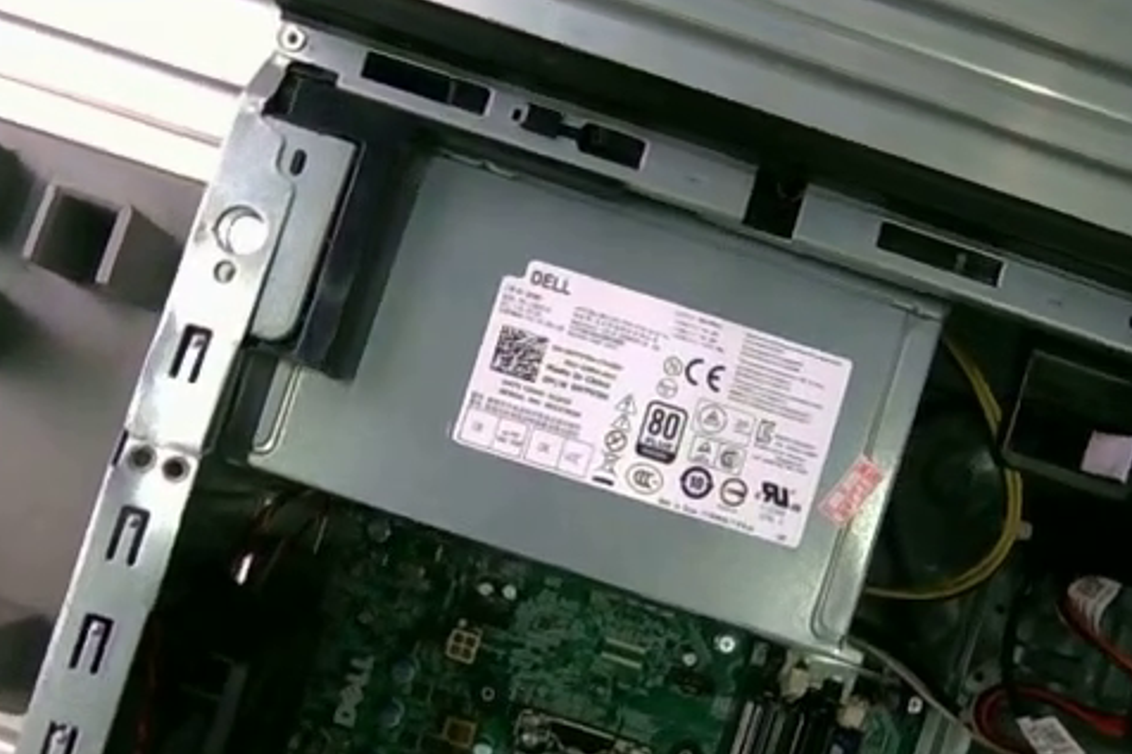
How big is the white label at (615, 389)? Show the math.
True span ≈ 7.8 cm
Edge pixels: (480, 346), (824, 456)
Apparent span = √((824 − 480)² + (456 − 346)²) = 361 px
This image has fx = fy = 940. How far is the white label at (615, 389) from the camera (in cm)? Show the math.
Depth = focal length × true span / apparent span = 940 × 7.8 / 361 = 20.3 cm
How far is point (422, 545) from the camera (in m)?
0.34
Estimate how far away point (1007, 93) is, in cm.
36.7
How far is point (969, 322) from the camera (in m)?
0.21
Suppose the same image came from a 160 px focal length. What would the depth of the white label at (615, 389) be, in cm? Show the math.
Depth = focal length × true span / apparent span = 160 × 7.8 / 361 = 3.5 cm
